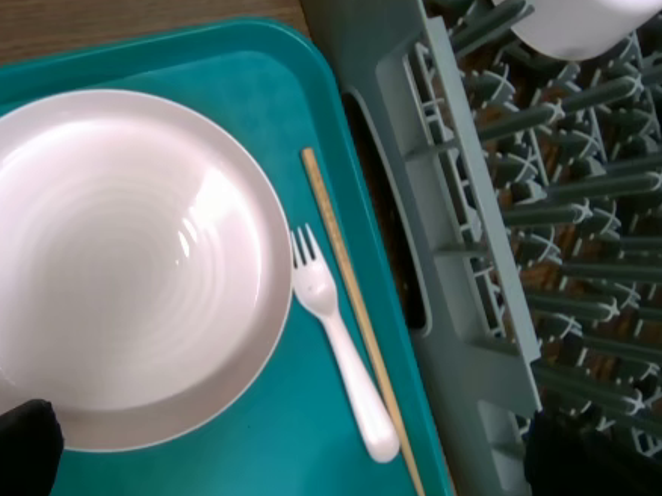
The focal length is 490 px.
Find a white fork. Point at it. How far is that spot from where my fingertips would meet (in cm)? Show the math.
Where the fingertips would meet: pixel (289, 428), depth ≈ 9.5 cm
White fork: pixel (315, 289), depth ≈ 29.2 cm
Ahead = object depth − fingertip depth = 29.2 − 9.5 = 19.7 cm
Right of the fingertips ≈ 1.3 cm
Down from the fingertips ≈ -1.3 cm
Total distance = √(ahead² + right² + down²) = √(19.7² + 1.3² + (-1.3)²) = 19.8 cm
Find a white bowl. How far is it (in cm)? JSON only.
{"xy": [103, 272], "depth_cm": 26.5}
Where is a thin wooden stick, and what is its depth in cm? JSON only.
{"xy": [315, 176], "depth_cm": 29.2}
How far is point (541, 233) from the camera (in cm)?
30.9
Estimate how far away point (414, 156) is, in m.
0.251
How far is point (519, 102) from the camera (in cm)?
32.6
